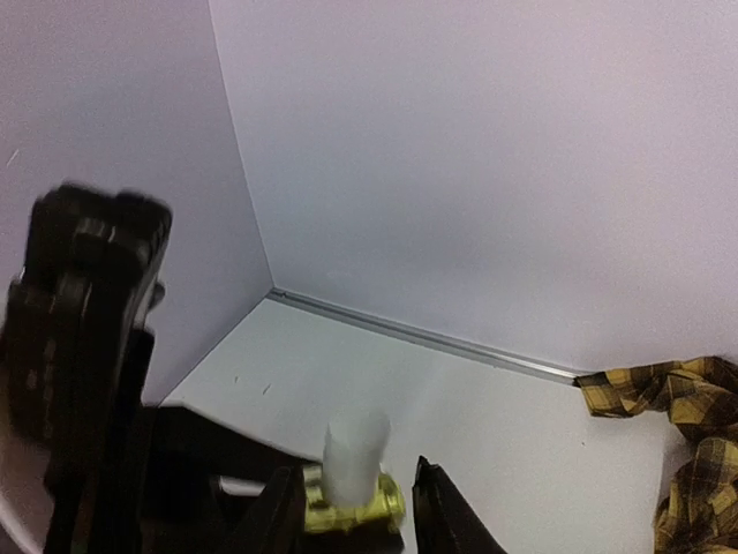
Question: Please determine how far apart the spot at <98, 29> and the spot at <662, 429> are. I need it in centimeters.
Answer: Around 98.8 cm.

Question: Please determine how far apart the spot at <534, 358> and the spot at <183, 257> are. I need it in centimeters.
Answer: Around 61.7 cm.

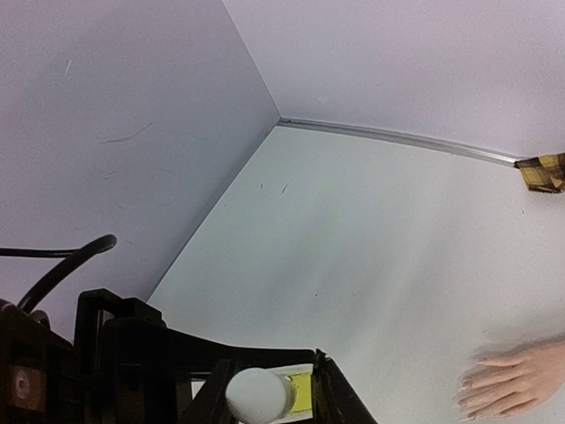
Question: Please determine how far apart the spot at <327, 393> and the spot at <76, 168> are. I need it in centimeters.
Answer: Around 57.4 cm.

Question: Please determine how far apart the spot at <323, 309> and the spot at <251, 116> are. I need it in centimeters.
Answer: Around 52.9 cm.

